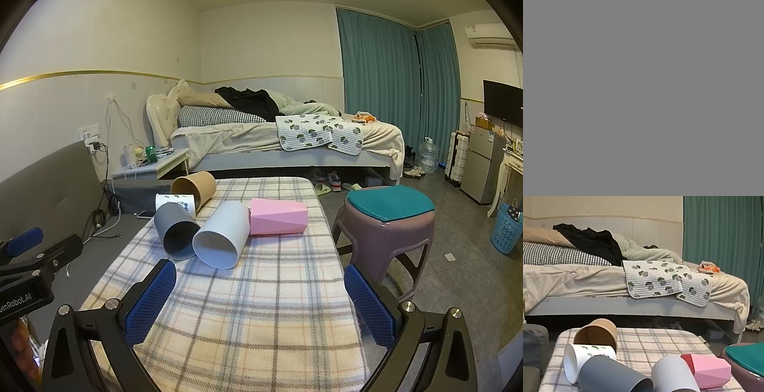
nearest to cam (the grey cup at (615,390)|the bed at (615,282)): grey cup
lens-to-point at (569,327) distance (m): 1.63
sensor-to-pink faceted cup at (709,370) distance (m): 0.35
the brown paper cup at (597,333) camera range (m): 0.42
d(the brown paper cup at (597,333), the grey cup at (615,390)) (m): 0.18
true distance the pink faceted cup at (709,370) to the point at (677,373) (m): 0.09
